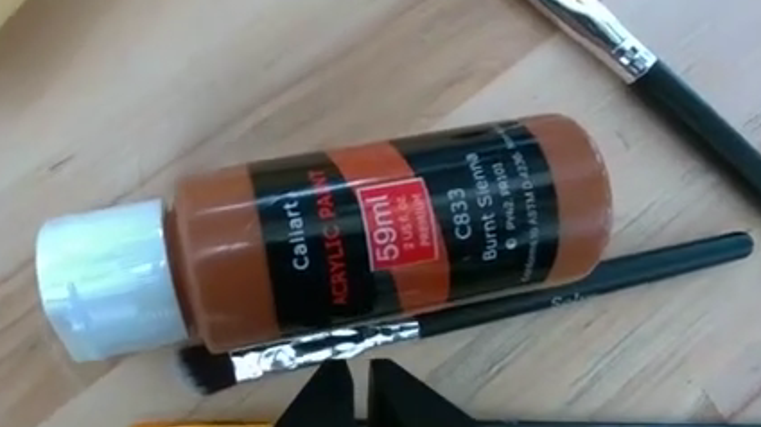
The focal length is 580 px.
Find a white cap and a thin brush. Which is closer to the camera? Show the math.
White cap: pixel (106, 280), depth: about 9.6 cm
Thin brush: pixel (214, 370), depth: about 12.3 cm
Comparison: 9.6 < 12.3
Answer: white cap
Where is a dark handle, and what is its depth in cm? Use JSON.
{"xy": [659, 87], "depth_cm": 13.2}
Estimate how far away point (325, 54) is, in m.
0.128
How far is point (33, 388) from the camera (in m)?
0.122
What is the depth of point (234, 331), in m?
0.099
